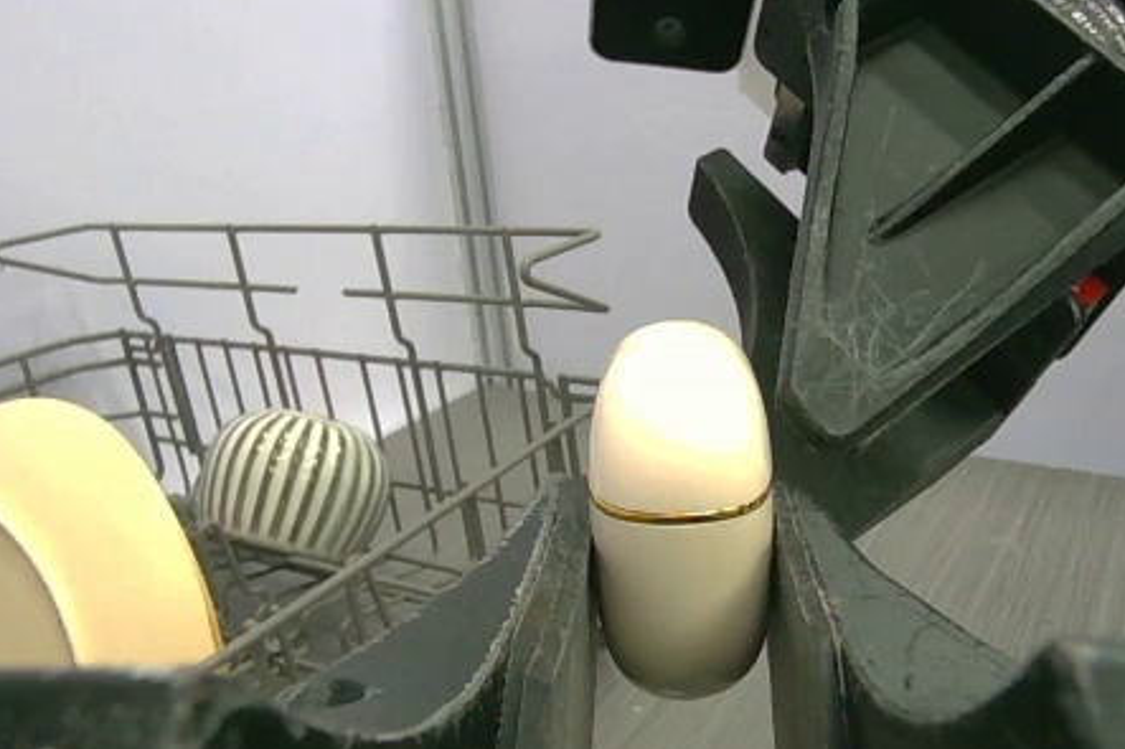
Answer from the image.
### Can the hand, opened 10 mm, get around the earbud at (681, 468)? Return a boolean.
false

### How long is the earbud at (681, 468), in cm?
4.6 cm

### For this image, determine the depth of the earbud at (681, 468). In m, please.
0.113 m

